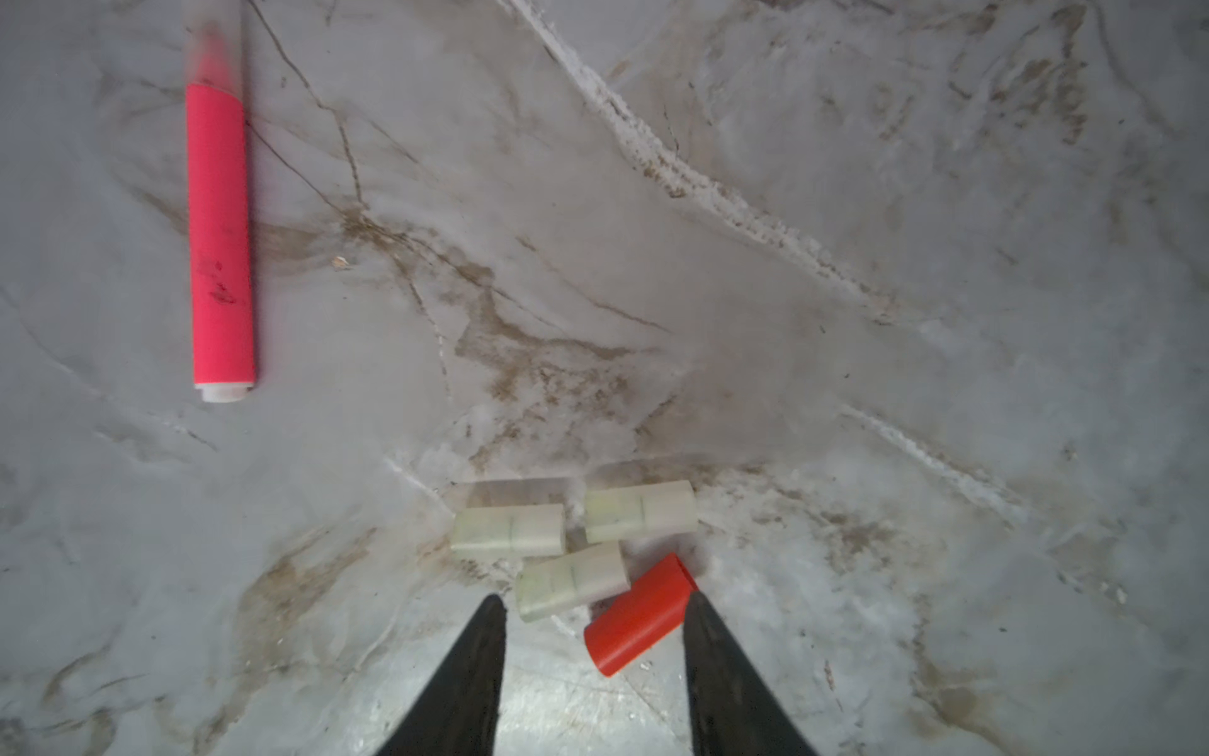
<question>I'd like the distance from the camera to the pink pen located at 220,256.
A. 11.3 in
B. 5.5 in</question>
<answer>B. 5.5 in</answer>
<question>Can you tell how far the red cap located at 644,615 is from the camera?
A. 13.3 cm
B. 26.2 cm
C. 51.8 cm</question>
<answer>A. 13.3 cm</answer>
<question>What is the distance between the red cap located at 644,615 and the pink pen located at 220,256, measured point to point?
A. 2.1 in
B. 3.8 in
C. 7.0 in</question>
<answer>C. 7.0 in</answer>
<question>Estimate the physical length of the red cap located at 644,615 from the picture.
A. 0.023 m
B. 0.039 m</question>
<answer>B. 0.039 m</answer>
